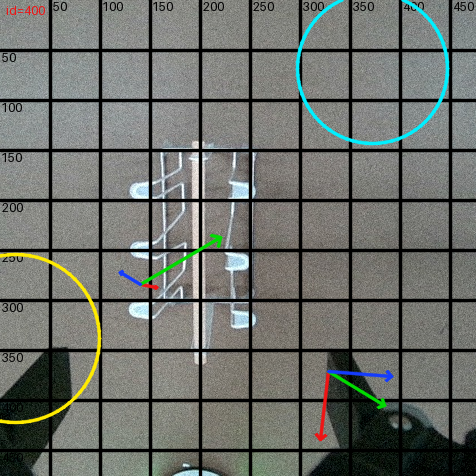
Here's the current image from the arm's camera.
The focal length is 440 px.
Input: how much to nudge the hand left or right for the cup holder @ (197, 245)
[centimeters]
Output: left 2.1
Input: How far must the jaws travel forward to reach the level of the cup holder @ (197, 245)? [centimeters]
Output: 30.3
